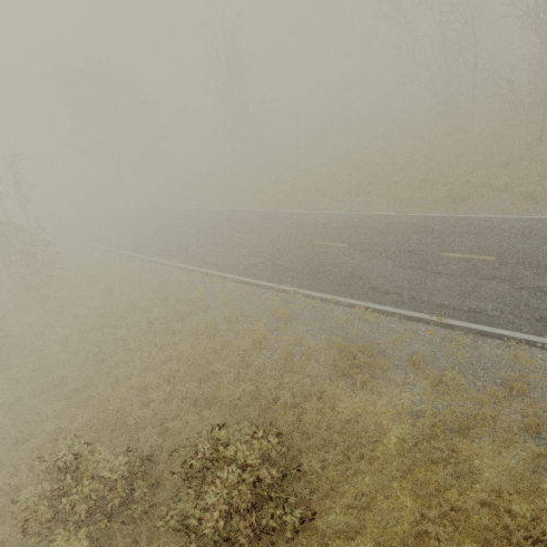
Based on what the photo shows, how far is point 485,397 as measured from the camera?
8907 millimetres

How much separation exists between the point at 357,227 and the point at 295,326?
7406 millimetres

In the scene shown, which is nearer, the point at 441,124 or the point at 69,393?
the point at 69,393

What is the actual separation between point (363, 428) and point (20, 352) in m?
16.6

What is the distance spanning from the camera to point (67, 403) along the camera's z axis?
12.5 m

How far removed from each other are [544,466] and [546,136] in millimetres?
21263

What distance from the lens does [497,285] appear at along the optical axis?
11929 millimetres

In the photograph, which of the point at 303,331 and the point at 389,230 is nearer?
the point at 303,331

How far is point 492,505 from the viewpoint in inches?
272

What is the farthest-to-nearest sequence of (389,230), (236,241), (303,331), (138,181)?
(138,181)
(236,241)
(389,230)
(303,331)

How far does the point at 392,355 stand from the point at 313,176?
1928 cm

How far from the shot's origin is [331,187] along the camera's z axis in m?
23.7

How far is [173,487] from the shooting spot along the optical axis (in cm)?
877

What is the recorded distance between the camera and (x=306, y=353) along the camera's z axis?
1147cm

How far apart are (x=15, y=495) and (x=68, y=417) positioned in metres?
2.70

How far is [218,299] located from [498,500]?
12.2 metres

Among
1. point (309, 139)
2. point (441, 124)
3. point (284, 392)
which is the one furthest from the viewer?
point (309, 139)

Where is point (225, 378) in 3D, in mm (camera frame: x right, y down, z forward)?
(-1609, 3497, 11540)

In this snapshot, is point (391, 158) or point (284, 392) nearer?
point (284, 392)
